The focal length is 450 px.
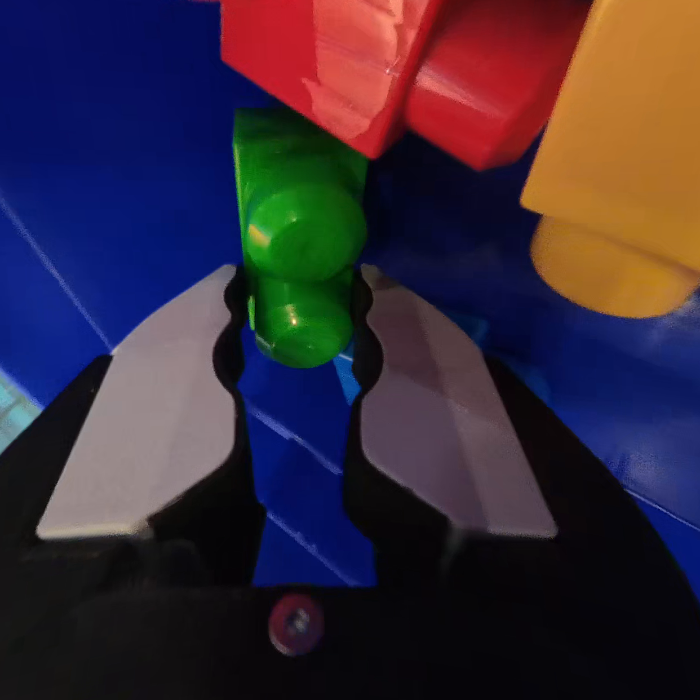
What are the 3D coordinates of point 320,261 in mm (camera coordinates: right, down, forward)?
(-8, -21, 102)

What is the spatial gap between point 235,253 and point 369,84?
0.09 metres

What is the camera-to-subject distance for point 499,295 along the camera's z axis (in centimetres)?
13.3

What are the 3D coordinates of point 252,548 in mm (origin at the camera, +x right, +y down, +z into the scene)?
(-34, 64, 155)

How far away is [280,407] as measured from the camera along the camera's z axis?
0.600ft

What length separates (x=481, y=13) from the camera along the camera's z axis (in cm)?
6.1

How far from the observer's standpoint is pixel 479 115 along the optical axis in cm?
6.6

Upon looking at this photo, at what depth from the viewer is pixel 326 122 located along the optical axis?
0.08 meters

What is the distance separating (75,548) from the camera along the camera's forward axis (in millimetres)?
59

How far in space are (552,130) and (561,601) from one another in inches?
2.31

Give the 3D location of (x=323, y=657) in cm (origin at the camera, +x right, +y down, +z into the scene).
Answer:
(-0.3, 3.1, 5.0)

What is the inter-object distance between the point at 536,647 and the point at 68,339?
0.12 metres

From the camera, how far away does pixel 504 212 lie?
112 millimetres

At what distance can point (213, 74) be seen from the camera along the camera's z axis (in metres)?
0.11

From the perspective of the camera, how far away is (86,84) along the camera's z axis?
0.09m
